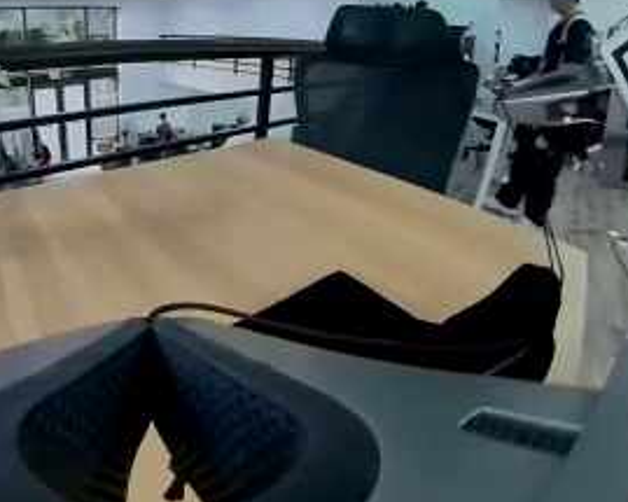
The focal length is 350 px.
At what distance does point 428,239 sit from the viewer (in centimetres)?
63.1

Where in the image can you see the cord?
(199, 307)

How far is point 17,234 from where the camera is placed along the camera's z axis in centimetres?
38.5

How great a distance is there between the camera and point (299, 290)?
44.7 centimetres

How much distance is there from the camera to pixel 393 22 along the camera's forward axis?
932 millimetres

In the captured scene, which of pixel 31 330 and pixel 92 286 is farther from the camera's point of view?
pixel 92 286

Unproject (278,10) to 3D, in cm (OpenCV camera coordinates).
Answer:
(-25.9, -369.6, 486.1)

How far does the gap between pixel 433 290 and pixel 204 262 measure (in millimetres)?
301

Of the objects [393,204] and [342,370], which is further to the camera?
[393,204]

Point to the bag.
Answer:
[498, 328]

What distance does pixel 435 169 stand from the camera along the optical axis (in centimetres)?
108.2

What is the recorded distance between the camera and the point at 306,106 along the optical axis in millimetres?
1026

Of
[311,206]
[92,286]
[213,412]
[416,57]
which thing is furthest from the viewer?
[416,57]

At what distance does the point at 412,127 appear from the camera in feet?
3.405

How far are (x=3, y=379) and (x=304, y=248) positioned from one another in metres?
0.484

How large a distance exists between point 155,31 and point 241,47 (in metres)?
5.442

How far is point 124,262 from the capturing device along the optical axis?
413 millimetres

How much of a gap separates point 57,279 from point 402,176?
95.9 centimetres

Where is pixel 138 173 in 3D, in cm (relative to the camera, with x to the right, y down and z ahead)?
(-34.0, -14.6, 63.7)
